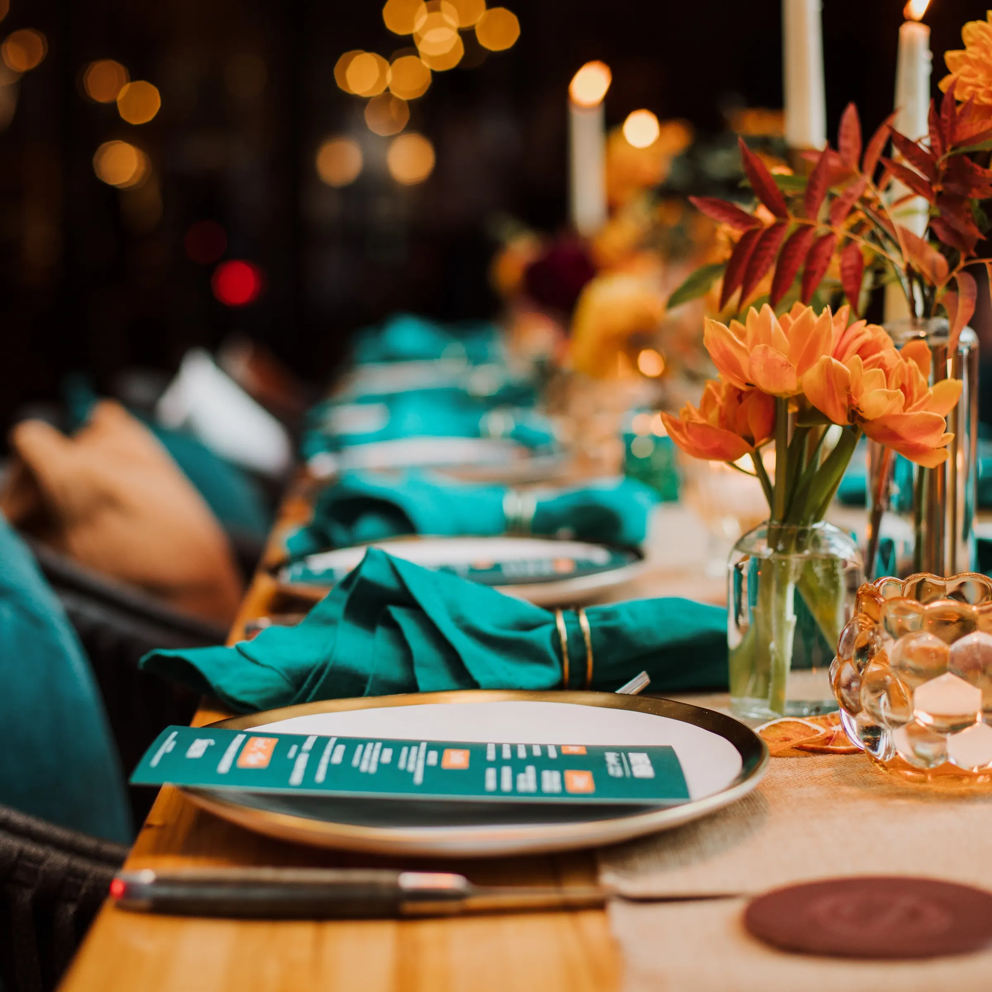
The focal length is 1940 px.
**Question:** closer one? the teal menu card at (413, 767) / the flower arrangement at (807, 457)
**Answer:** the teal menu card

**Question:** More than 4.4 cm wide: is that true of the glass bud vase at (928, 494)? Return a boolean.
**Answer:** true

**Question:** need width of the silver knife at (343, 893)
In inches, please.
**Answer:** ~0.8 in

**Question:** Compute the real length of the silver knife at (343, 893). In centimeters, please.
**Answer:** ~24.7 cm

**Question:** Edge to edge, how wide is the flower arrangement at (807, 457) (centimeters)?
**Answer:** ~13.5 cm

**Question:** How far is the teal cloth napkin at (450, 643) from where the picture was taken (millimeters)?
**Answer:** ~1021 mm

